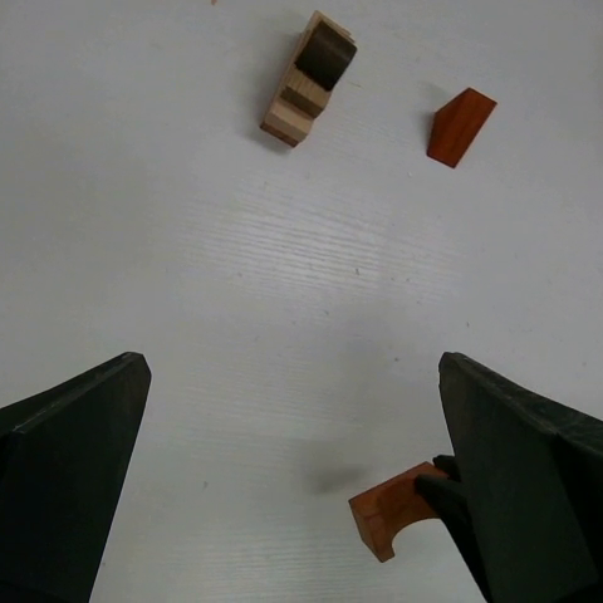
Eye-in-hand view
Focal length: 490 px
Can you tell me which way the gripper should slide sideways to line up with the arch block located at (392, 513)? Answer in JSON.

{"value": "right"}

What vertical direction in the picture is the arch block located at (392, 513) from the tower located at (309, 78), up or down? Answer in JSON.

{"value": "down"}

Does a forward translation of 20 inches leave the gripper's fingertips short of the point level with the tower located at (309, 78)? Answer in JSON.

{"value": false}

